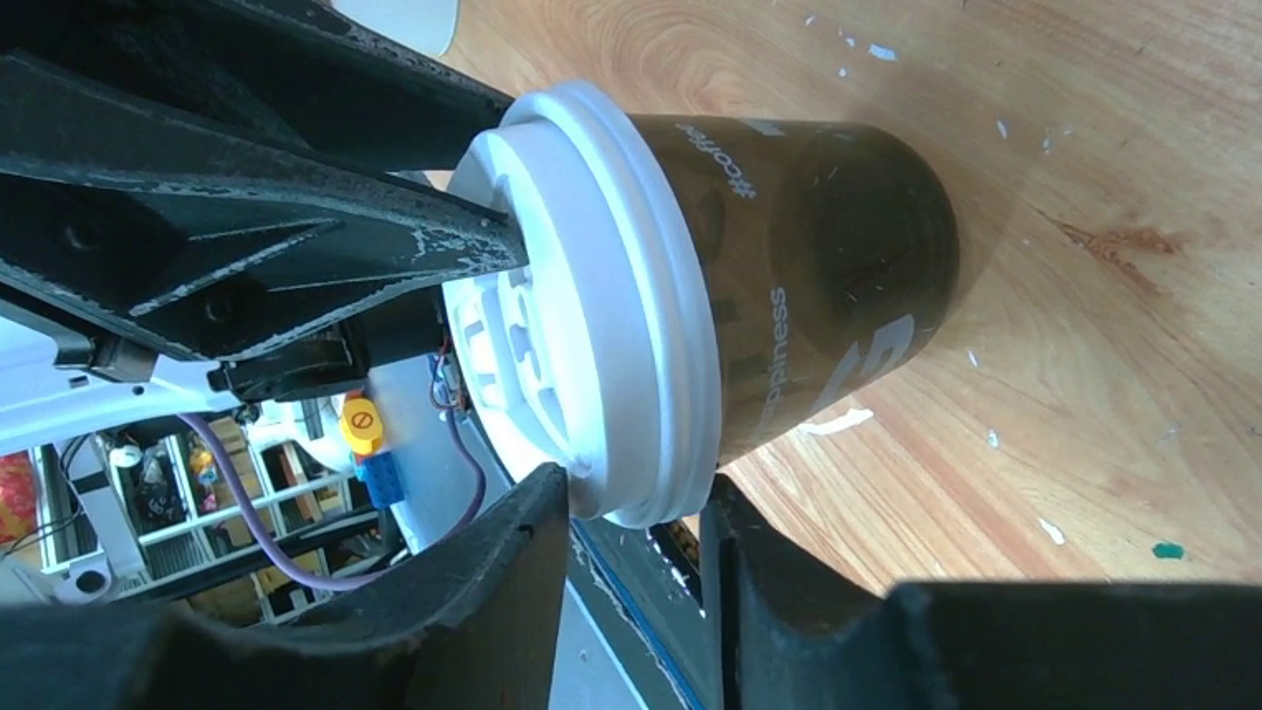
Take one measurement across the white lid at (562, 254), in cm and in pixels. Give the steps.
True size: about 8.2 cm
Edge pixels: (520, 100), (637, 524)
Size in pixels = sqrt((637 - 520)^2 + (524 - 100)^2) = 440 px
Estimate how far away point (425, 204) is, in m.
0.133
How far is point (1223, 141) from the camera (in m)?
0.125
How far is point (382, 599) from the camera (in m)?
0.078
